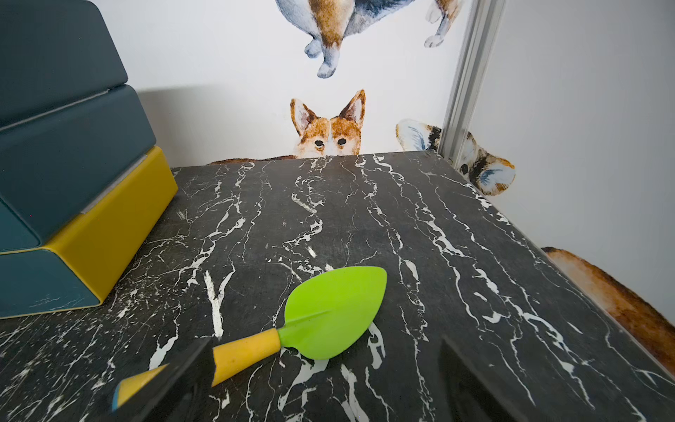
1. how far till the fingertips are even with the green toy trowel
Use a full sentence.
The approach-axis offset between the TCP and the green toy trowel is 9.5 cm.
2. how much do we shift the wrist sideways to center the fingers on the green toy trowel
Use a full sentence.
Measured sideways from the fingers, the position of the green toy trowel is 0.5 cm right.
